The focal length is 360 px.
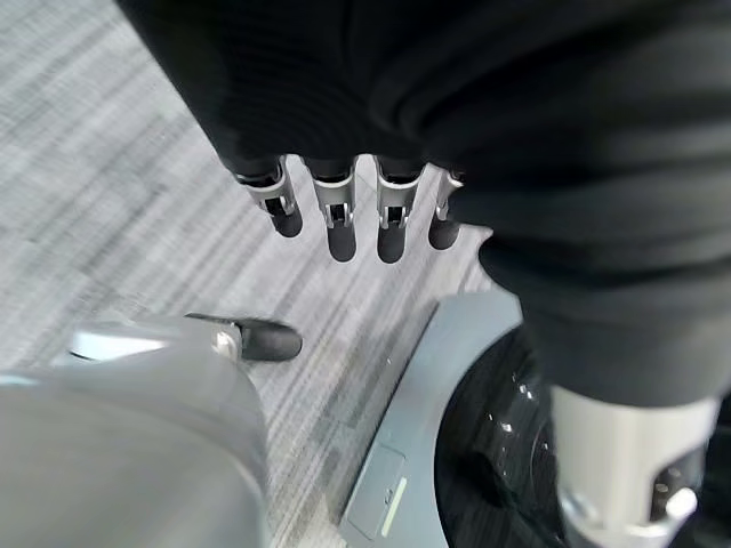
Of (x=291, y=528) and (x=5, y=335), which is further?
(x=291, y=528)

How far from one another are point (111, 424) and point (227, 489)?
0.059 meters

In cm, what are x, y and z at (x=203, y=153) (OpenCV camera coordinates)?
(-26.3, -21.9, 55.7)

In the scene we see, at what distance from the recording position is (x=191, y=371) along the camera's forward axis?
24.5cm

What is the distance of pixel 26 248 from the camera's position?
0.462 m

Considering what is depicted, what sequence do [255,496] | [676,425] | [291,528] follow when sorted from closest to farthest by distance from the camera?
[676,425] → [255,496] → [291,528]

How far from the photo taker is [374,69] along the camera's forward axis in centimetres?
5.5

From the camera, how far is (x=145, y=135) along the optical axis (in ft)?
1.728

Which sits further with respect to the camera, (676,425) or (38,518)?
(38,518)

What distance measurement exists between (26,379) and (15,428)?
44 millimetres

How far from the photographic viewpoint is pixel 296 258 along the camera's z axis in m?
0.622

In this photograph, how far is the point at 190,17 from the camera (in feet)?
0.169

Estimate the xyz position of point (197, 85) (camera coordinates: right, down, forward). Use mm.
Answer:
(-31, -37, 64)

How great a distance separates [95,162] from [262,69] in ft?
1.951

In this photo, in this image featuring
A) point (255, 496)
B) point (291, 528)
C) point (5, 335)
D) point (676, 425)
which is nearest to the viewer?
point (676, 425)

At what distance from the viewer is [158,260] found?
0.528 m

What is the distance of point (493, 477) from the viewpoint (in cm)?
43.5

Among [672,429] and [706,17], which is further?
[672,429]

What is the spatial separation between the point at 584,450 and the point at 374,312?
637mm

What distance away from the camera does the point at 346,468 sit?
66.0cm

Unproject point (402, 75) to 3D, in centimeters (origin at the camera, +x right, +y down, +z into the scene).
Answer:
(0.4, -3.2, 5.3)

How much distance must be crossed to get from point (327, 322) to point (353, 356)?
0.289 feet

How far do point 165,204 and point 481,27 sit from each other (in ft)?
1.953
